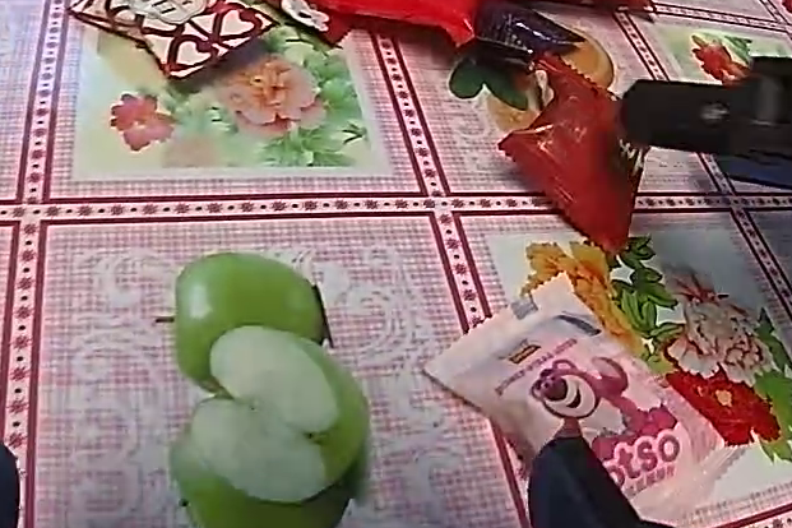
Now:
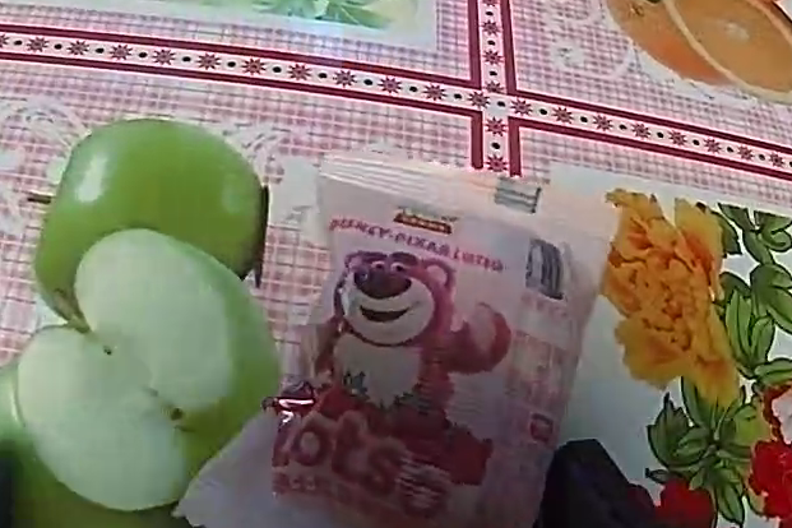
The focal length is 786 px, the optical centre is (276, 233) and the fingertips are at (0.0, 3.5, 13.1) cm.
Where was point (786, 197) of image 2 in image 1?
[642, 224]
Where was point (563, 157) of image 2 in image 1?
[492, 231]
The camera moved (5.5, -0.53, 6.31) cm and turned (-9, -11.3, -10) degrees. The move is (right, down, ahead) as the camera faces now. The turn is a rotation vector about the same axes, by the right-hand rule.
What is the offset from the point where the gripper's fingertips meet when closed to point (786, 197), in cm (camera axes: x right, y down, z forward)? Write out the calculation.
In image 1: (642, 224)
Lens distortion: too large to triangulate
Depth ≈ 15.2 cm
Right of the camera ≈ 11.7 cm
Down from the camera ≈ -0.8 cm
From the fingertips = (right, down, depth) - fingertips = (11.7, -0.8, 15.2) - (0.0, 3.5, 13.1) = (11.7, -4.3, 2.1) cm
Would closing now pinch that exact spot? no
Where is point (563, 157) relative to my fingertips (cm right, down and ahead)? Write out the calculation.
In image 1: (492, 231)
Lens distortion: small
Corrected for the turn = (492, 231) rotated by (9, 11.3, 10) degrees = (681, 157)
Disparity in x = 681 - 563 = 118 px
Pixels from centre = 681 - 276 = 405 px
Depth = (focal length × move right - pixels from centre × move ahead) / disparity = (786 × 5.5 - 405 × 6.31) / 118 = (4323 - 2555.55) / 118 = 1767.45 / 118 = 15.0 cm
Right of the camera ≈ 5.7 cm
Down from the camera ≈ -1.5 cm
From the fingertips = (right, down, depth) - fingertips = (5.7, -1.5, 15.0) - (0.0, 3.5, 13.1) = (5.7, -5.0, 1.9) cm
Would closing now pinch that exact spot? no
